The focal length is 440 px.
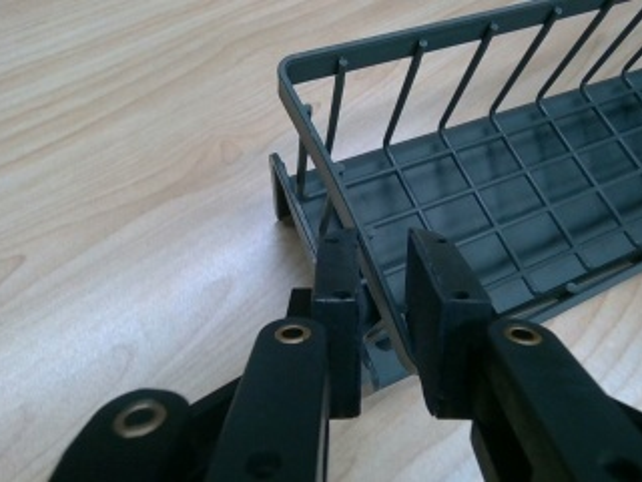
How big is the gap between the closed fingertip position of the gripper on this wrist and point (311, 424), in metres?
0.062

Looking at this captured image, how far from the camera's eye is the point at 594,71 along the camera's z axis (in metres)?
0.223

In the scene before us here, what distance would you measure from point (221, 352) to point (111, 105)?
5.69 inches

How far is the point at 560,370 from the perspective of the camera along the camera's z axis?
0.061 meters

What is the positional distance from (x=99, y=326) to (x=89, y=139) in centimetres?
9.7

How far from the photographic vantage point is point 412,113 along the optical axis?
0.818 feet

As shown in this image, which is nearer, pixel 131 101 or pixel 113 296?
pixel 113 296

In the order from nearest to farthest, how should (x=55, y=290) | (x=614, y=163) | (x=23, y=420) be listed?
(x=23, y=420)
(x=55, y=290)
(x=614, y=163)

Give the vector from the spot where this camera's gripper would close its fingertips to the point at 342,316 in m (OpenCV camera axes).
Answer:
(-0.011, 0.006, -0.035)

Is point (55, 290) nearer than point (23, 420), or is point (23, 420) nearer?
point (23, 420)

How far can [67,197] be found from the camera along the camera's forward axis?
0.212 metres

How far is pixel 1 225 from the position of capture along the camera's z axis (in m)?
0.204

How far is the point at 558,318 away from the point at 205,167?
0.192m

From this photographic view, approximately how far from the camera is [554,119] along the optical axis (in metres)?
0.234

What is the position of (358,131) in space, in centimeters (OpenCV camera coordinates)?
(2.1, -6.1, 24.1)

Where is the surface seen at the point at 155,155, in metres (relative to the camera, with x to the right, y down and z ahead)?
(-0.084, -0.043, 0.225)

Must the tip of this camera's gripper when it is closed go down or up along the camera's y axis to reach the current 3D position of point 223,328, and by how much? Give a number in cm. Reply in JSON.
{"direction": "down", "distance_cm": 3.1}

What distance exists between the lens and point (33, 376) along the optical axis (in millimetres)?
181

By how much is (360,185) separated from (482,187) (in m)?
0.060

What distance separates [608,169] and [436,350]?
8.29 inches

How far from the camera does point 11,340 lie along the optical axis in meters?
0.186

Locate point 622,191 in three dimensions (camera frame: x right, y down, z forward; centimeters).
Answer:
(16.2, -2.6, 22.5)

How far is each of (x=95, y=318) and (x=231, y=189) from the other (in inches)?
3.32

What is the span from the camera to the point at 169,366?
0.186m

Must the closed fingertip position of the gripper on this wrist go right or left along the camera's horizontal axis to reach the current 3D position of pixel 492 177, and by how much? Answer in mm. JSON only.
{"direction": "right", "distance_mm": 73}

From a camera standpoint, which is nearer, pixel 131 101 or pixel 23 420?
pixel 23 420

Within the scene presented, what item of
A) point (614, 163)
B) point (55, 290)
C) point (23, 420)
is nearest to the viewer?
point (23, 420)
